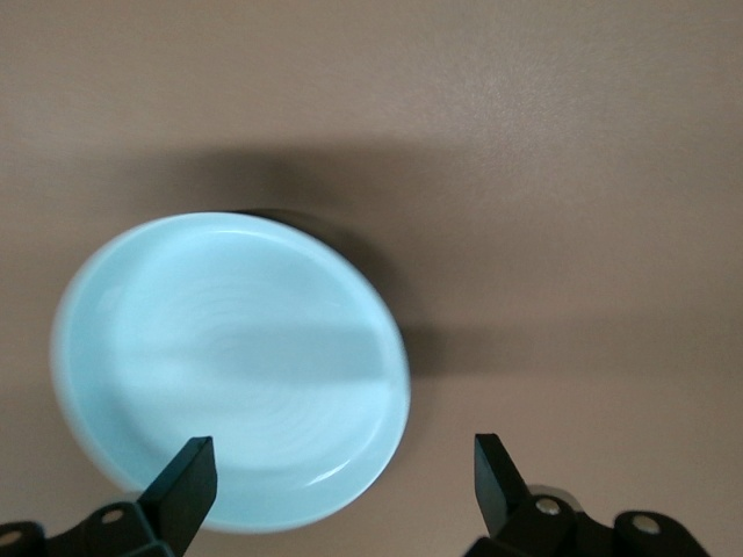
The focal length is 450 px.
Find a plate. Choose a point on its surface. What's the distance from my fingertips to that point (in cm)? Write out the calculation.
Where the fingertips would meet: at (344, 443), depth ≈ 16.4 cm
Plate: at (232, 371), depth ≈ 24.0 cm
Forward = object depth − fingertip depth = 24.0 − 16.4 = 7.6 cm
Right of the fingertips ≈ -6.5 cm
Down from the fingertips ≈ -1.1 cm
Straight-line distance = √(forward² + right² + down²) = √(7.6² + (-6.5)² + (-1.1)²) = 10.1 cm
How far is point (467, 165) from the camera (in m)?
0.206
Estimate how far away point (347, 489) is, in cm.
23.9
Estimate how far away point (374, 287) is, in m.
0.226
